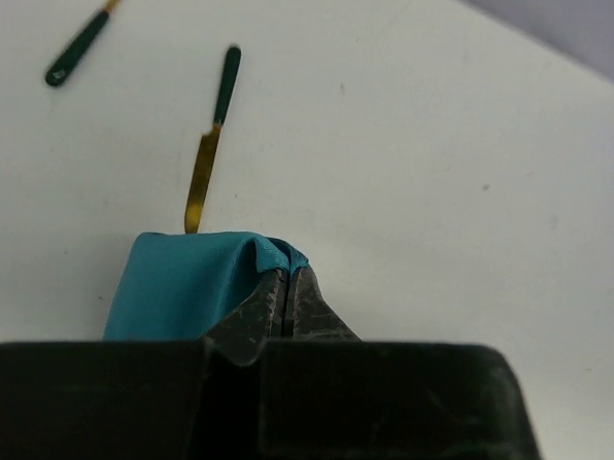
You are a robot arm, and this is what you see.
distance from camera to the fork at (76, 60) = 14 in
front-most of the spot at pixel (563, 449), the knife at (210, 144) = The knife at (210, 144)
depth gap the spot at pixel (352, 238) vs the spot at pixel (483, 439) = 16 in
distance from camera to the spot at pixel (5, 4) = 14 in
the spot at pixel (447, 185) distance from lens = 19 in
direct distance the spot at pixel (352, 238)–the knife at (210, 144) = 7 in
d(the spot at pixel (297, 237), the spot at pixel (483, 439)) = 15 in
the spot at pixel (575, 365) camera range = 20 in
